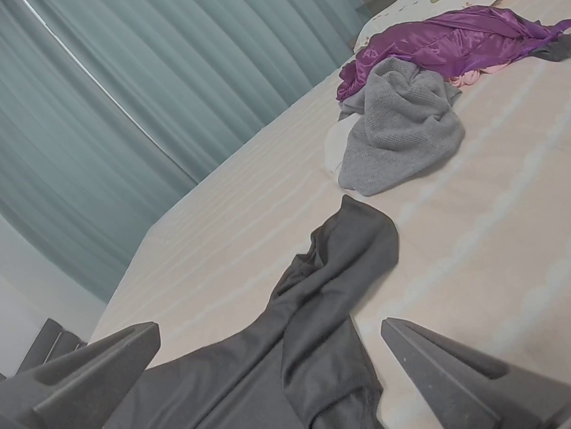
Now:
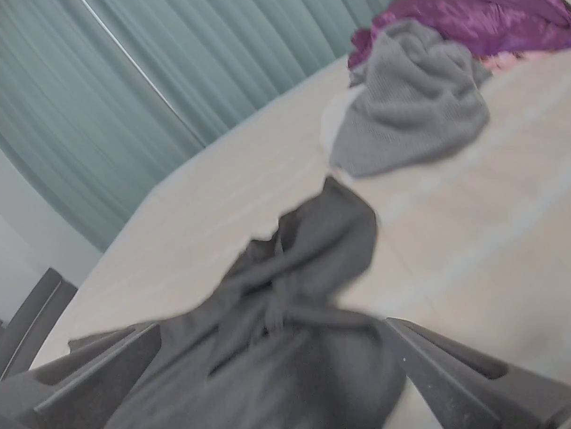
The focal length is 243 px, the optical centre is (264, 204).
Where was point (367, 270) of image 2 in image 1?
[396, 264]
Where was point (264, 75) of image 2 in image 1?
[247, 108]
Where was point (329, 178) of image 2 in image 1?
[346, 197]
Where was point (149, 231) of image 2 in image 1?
[163, 270]
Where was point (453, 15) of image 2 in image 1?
[423, 45]
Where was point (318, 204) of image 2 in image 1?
[340, 220]
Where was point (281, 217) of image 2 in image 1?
[312, 234]
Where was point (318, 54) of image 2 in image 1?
[294, 83]
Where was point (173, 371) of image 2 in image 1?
[244, 385]
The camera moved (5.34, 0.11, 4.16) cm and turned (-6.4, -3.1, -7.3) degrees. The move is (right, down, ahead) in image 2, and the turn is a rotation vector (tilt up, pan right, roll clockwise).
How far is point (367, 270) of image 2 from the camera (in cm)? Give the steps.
Match in image 1: (396, 264)
Lens distortion: too large to triangulate
Depth ~ 16.3 cm
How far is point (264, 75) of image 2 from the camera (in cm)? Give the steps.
Match in image 1: (247, 108)
Lens distortion: too large to triangulate
Depth ~ 131.1 cm
